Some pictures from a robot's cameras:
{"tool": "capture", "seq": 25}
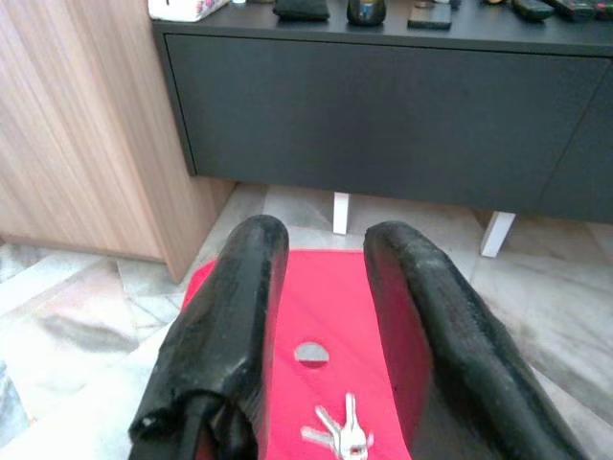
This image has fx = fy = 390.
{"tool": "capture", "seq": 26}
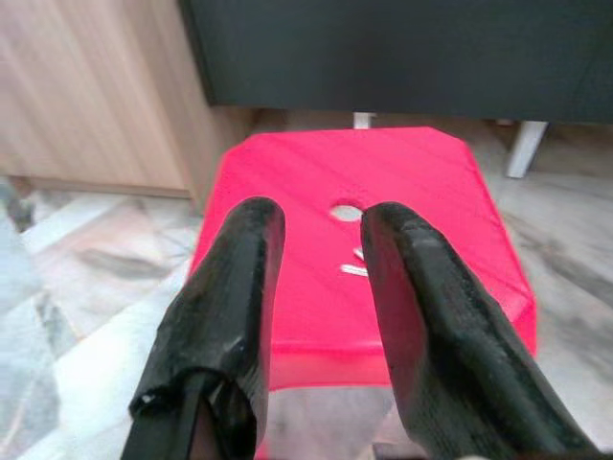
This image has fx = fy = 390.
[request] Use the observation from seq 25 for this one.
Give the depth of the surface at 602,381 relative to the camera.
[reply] 78.2 centimetres
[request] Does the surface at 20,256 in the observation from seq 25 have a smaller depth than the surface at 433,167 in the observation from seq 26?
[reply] no
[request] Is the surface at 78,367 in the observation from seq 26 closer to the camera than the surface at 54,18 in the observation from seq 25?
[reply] no
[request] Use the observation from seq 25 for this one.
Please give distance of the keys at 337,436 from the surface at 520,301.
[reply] 80.2 centimetres
